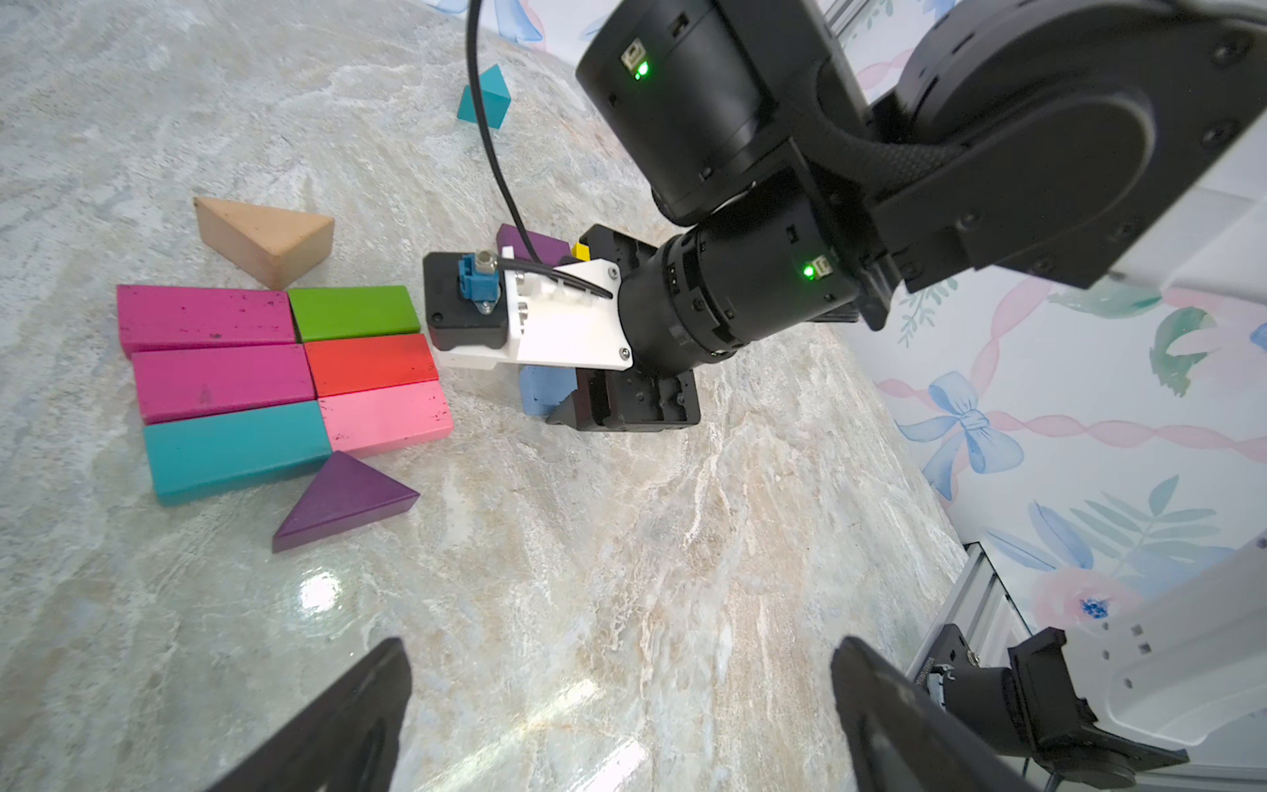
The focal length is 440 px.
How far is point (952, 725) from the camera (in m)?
0.068
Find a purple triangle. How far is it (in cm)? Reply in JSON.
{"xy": [342, 501], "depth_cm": 19.3}
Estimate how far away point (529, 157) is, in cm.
41.1
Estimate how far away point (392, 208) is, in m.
0.305
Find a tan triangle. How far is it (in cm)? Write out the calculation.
Pixel: (268, 237)
Edge pixels: (254, 277), (265, 206)
Size in the image = sqrt((265 - 254)**2 + (277 - 206)**2) = 72 px
True size ~ 3.5 cm
Depth = focal length * true size / size in the image = 440 * 3.5 / 72 = 21.4 cm
